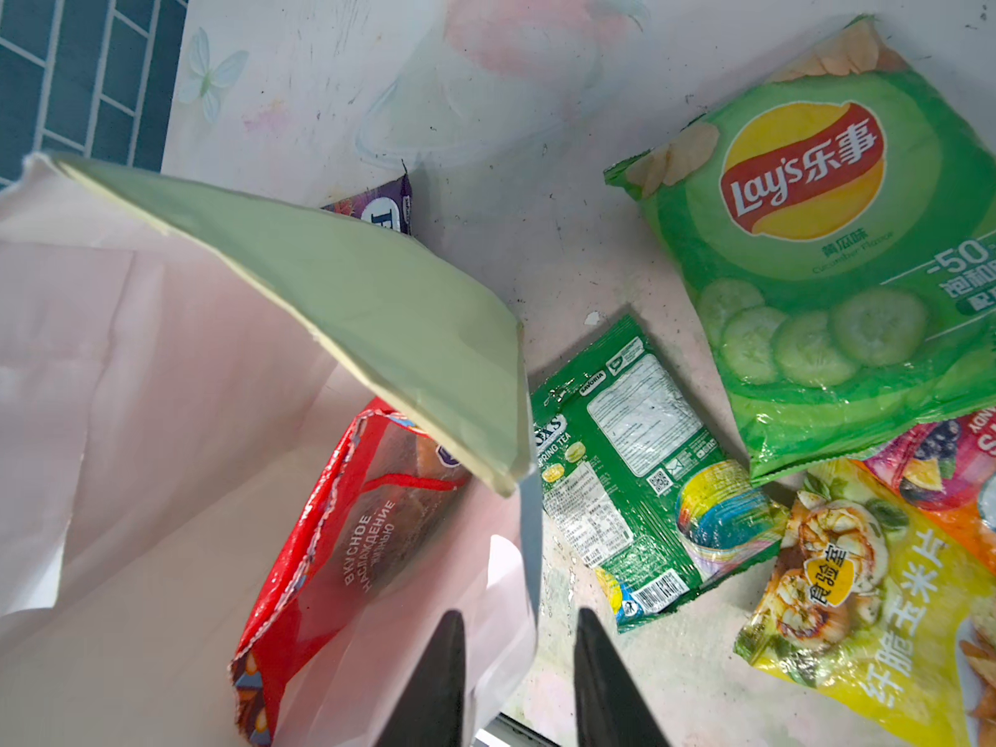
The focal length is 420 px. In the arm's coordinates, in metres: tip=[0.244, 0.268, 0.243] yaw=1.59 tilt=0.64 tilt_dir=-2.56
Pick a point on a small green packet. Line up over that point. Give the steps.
Small green packet: pixel (653, 504)
Spot straight below the gripper: (620, 489)
Error right in the picture ≈ 0.021 m
Error up in the picture ≈ -0.006 m
Picture right, in the arm's axes = (cos(yaw), sin(yaw)) = (cos(1.59), sin(1.59)) = (-0.019, 1.000)
Picture up, in the arm's axes = (-sin(yaw), cos(yaw)) = (-1.000, -0.019)
Move = error right × picture right + error up × picture up = 0.021 × (-0.019, 1.000) + (-0.006) × (-1.000, -0.019) = (0.006, 0.021) m
Target = tip + move = (0.244, 0.268) + (0.006, 0.021) = (0.250, 0.289) m
Length of the move = √(0.006² + 0.021²) = 0.022 m
Lined up before the move (within 0.02 m)? 0.022 ≥ 0.02, so no
